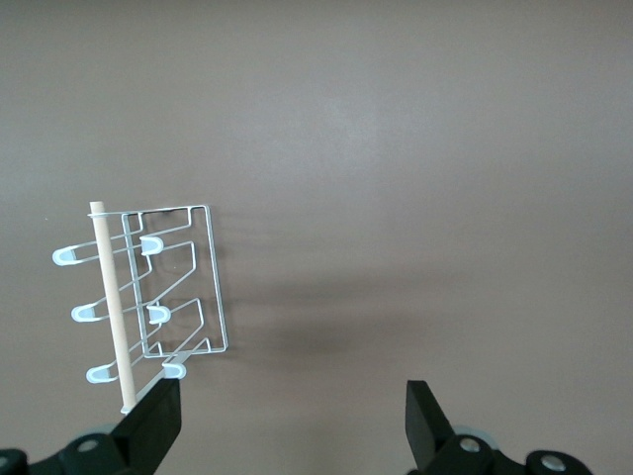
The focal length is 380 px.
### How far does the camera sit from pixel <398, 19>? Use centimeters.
52.2 cm or so.

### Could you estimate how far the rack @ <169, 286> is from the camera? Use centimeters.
Approximately 58.9 cm.

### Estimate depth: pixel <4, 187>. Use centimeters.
Depth: 58.1 cm.

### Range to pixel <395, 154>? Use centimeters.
I'd estimate 54.7 cm.

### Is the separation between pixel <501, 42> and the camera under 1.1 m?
Yes

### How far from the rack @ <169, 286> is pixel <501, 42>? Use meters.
Looks like 0.594 m.

